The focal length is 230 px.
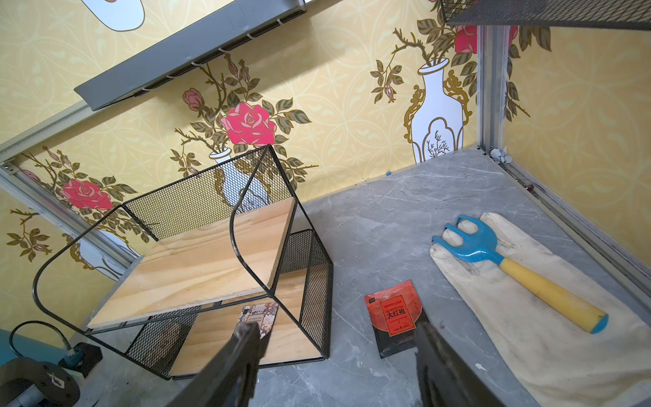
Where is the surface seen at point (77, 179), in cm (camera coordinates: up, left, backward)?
(6.6, 70.8, -63.2)

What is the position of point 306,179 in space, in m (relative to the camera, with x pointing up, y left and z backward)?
(0.067, 0.073, -0.648)

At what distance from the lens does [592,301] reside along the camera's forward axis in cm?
26.1

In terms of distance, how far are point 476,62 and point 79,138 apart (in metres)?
0.960

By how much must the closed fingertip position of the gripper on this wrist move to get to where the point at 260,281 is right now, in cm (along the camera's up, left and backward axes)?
(-2.1, 7.3, -13.3)

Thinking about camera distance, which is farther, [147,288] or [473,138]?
[473,138]

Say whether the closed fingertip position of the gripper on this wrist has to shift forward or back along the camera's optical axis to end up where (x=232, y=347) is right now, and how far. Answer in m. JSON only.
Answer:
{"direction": "back", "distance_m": 0.017}

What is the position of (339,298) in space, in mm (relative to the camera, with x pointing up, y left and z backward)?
(-150, -13, -393)

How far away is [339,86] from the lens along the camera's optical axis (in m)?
0.519

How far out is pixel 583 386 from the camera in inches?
8.82

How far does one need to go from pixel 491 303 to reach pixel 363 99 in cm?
44.2

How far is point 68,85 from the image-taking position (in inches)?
19.67

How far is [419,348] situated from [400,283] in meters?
0.307

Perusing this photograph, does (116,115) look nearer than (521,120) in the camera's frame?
No

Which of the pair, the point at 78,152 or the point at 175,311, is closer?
the point at 175,311

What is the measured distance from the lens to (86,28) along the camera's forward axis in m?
0.449

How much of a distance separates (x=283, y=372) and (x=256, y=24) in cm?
47.5

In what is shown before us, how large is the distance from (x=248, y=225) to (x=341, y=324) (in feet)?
0.668

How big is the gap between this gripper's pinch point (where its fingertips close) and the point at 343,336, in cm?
28.3

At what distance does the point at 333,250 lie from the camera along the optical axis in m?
0.479

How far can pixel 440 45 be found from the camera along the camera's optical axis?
480mm

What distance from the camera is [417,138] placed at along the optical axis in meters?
0.587

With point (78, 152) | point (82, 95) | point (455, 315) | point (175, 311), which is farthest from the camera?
point (78, 152)

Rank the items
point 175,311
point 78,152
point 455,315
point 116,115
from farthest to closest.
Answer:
point 78,152 > point 116,115 > point 455,315 > point 175,311

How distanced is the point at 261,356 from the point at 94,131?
2.126ft

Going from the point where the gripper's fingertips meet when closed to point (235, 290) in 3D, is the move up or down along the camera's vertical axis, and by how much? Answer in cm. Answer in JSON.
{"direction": "down", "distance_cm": 3.7}

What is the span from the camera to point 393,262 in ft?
1.336
